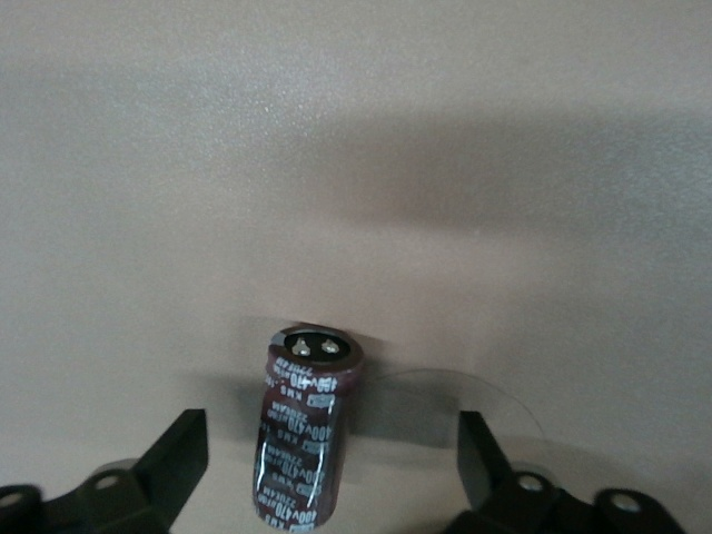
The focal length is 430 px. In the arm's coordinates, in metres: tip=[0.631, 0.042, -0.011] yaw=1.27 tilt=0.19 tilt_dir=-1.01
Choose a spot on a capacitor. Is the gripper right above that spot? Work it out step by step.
Capacitor: pixel (303, 429)
Spot straight below the gripper: (332, 434)
Error right in the image ≈ -0.002 m
Error up in the image ≈ 0.022 m
Image right, in the arm's axes = (cos(yaw), sin(yaw)) = (cos(1.27), sin(1.27)) = (0.296, 0.955)
Image up, in the arm's axes = (-sin(yaw), cos(yaw)) = (-0.955, 0.296)
Move = error right × image right + error up × image up = -0.002 × (0.296, 0.955) + 0.022 × (-0.955, 0.296) = (-0.022, 0.005) m
New position = tip + move = (0.631, 0.042) + (-0.022, 0.005) = (0.609, 0.047) m
Length of the move = √((-0.022)² + 0.005²) = 0.023 m
Lined up (within 0.02 m)? 0.023 ≥ 0.02, so no
